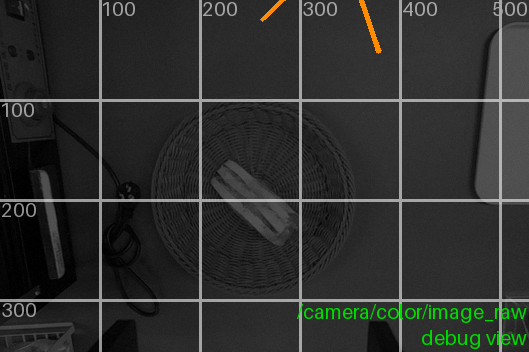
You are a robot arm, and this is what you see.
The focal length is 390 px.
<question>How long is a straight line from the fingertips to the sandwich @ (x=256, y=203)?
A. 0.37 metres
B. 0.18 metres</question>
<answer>A</answer>
